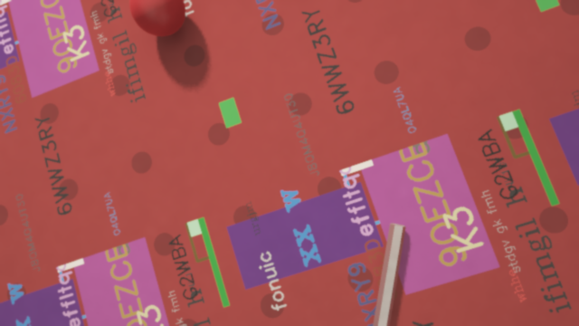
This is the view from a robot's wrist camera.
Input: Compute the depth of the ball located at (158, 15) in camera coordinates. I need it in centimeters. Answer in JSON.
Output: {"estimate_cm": 18.8}
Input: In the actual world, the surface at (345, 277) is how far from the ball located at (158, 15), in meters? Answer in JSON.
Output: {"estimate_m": 0.162}
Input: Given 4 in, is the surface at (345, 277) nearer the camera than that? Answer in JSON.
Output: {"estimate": false}
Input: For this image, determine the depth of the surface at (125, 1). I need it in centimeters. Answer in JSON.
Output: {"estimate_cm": 21.8}
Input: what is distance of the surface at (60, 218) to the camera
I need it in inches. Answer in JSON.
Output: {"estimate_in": 8.4}
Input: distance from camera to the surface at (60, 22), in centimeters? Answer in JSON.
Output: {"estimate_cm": 22.4}
